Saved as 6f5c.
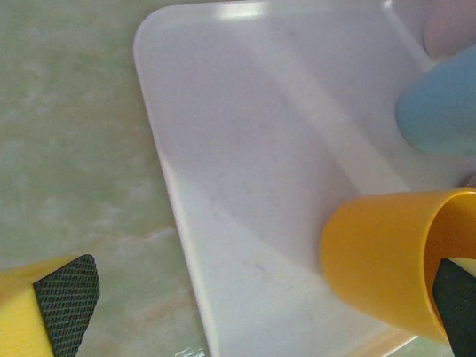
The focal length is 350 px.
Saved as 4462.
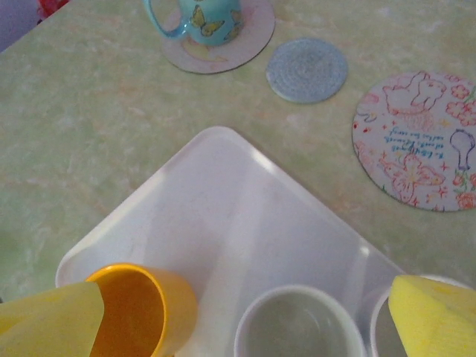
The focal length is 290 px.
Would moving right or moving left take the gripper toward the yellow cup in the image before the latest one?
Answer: Right
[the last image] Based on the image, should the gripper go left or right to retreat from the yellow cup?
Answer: Right
